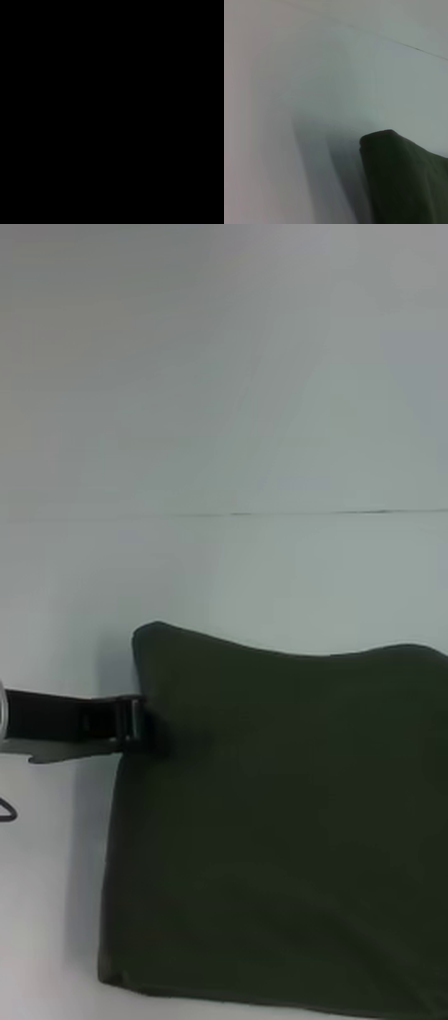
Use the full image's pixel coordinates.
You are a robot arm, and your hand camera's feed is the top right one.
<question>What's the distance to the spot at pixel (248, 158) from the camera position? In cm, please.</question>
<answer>17.9 centimeters.</answer>
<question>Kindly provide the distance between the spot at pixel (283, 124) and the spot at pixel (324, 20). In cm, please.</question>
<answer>Around 13.9 centimeters, point to point.</answer>
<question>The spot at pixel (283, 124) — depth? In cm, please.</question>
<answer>Depth: 20.5 centimeters.</answer>
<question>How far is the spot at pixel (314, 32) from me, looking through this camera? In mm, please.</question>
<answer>Roughly 279 millimeters.</answer>
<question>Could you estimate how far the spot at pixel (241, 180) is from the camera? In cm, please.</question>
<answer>I'd estimate 17.0 centimeters.</answer>
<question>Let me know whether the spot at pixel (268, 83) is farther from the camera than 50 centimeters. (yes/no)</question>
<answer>No.</answer>
